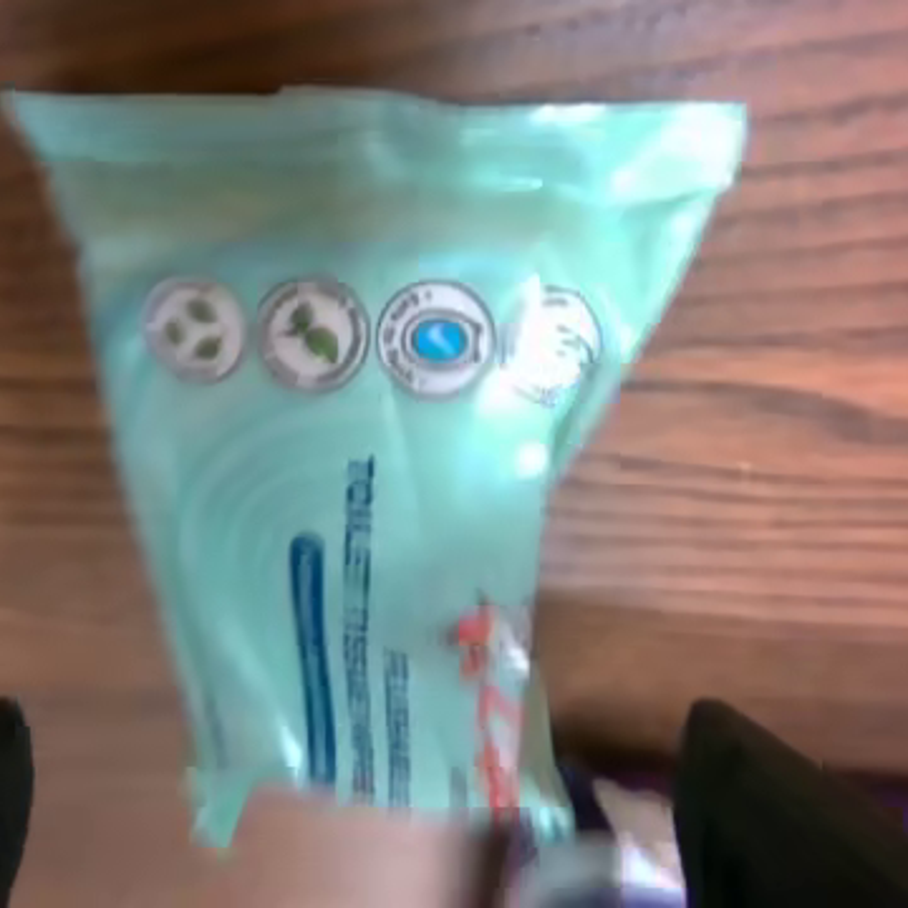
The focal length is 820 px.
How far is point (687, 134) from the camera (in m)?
0.100
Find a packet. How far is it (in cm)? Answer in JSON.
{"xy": [364, 432], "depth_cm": 10.9}
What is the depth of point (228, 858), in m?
0.198
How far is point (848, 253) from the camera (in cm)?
12.3
